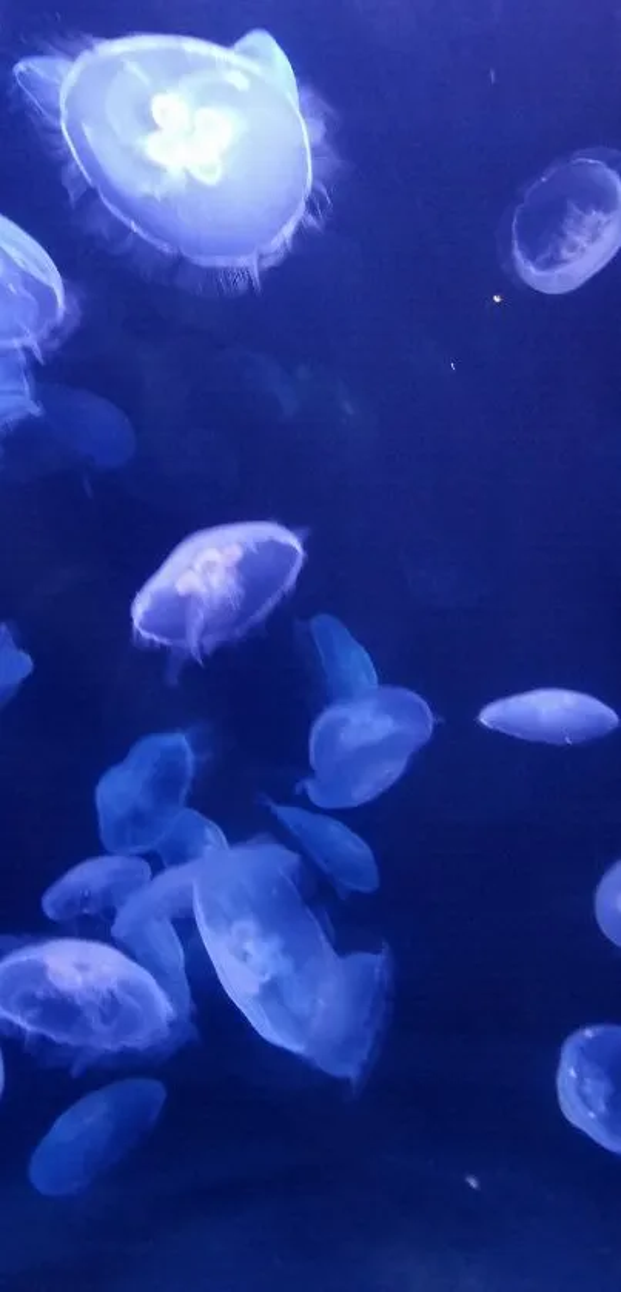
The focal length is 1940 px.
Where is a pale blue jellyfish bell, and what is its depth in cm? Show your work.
Position in the image: (185, 145)
Edges: (25, 59), (302, 219)
Apparent size = √((302 − 25)² + (219 − 59)²) = 320 px
Actual size ≈ 22.0 cm
Distance from the camera = focal length × actual size ÷ apparent size = 1940 × 22.0 ÷ 320 = 133.4 cm
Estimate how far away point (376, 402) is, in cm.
138.8
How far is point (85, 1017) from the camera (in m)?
1.47
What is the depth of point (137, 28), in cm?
131.2
